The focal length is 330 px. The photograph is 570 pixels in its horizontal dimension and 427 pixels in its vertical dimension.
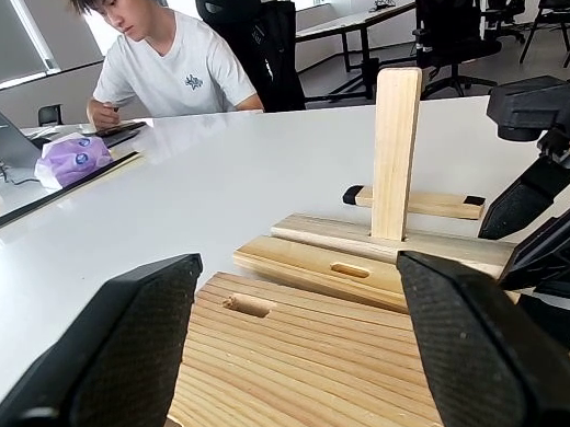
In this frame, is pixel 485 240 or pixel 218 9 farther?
pixel 218 9

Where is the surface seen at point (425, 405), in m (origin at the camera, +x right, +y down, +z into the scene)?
(0.062, 0.085, 0.140)

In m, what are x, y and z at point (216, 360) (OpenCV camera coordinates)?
(-0.040, 0.086, 0.187)

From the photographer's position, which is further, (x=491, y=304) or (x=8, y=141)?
(x=8, y=141)

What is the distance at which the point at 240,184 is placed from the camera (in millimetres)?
477

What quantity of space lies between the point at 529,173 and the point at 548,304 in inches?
3.45

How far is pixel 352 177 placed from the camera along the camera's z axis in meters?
0.42

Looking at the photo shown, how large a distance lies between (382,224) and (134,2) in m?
1.05

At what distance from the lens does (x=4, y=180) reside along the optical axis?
81.6 centimetres

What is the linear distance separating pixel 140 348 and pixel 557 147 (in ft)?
0.74

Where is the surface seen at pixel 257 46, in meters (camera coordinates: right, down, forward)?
(-0.106, -0.632, 1.323)

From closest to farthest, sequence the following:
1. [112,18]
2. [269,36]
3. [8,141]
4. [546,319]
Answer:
1. [546,319]
2. [8,141]
3. [112,18]
4. [269,36]

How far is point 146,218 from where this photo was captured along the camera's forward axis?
0.45 m

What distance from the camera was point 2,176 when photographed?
2.774ft

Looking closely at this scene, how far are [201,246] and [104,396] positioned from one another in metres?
0.31

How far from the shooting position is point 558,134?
0.612 feet

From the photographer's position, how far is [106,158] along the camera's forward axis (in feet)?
2.28

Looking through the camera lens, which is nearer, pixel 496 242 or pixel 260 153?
pixel 496 242

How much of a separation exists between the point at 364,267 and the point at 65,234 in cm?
42.3

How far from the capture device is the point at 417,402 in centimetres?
14.3

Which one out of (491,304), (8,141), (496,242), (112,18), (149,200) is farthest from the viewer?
(112,18)

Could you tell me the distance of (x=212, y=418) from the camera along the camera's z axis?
0.16 metres

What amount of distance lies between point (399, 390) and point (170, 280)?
12.6 cm
